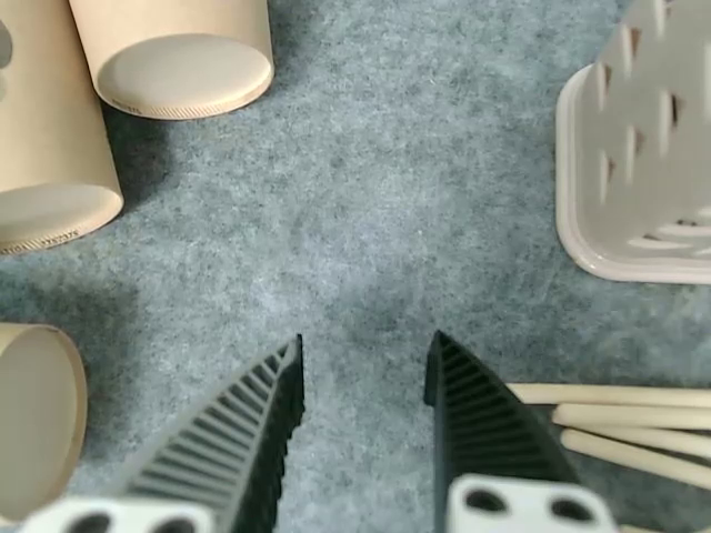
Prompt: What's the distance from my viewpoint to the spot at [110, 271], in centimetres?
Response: Around 17.0 centimetres.

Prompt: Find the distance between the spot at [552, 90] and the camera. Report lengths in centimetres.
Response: I'd say 16.5 centimetres.

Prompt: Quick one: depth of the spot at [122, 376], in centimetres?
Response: The spot at [122, 376] sits about 16.8 centimetres away.

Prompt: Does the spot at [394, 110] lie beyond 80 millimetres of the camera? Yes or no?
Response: Yes

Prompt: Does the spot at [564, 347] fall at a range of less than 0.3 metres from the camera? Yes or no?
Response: Yes

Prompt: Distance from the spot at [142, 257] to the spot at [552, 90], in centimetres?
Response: 14.4 centimetres or so.

